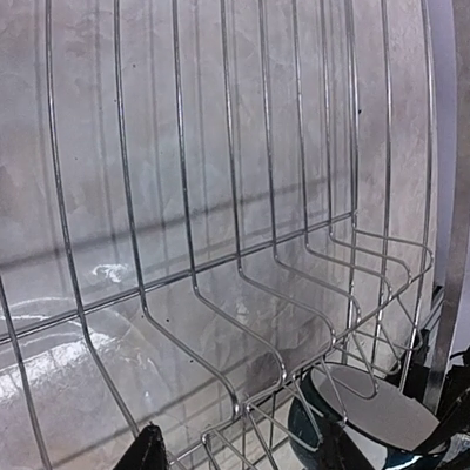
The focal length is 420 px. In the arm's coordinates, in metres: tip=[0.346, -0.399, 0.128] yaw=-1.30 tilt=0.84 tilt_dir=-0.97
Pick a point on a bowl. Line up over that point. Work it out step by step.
Bowl: at (388, 423)
Where the gripper would land: (50, 314)
Error right in the image ≈ 0.132 m
Error up in the image ≈ -0.081 m
Image right, in the arm's axes = (cos(yaw), sin(yaw)) = (cos(-1.30), sin(-1.30)) = (0.267, -0.964)
Image up, in the arm's axes = (-sin(yaw), cos(yaw)) = (0.964, 0.267)
Move = error right * image right + error up * image up = 0.132 * (0.267, -0.964) + (-0.081) * (0.964, 0.267) = (-0.043, -0.149) m
Goal = tip + move = (0.346, -0.399) + (-0.043, -0.149) = (0.303, -0.548) m
Length of the move = sqrt((-0.043)^2 + (-0.149)^2) = 0.155 m
Already lined up (within 0.02 m)? 0.155 >= 0.02, so no
